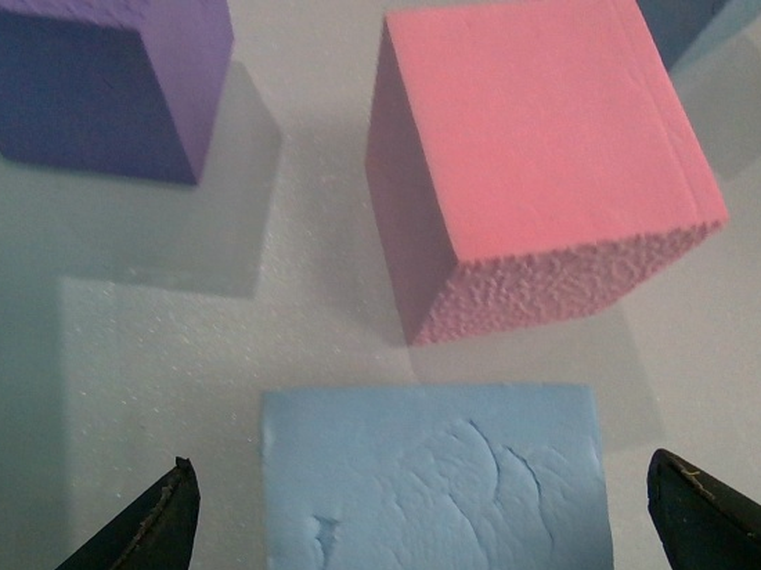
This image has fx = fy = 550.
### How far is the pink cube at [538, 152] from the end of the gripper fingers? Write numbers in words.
Sixty-seven millimetres

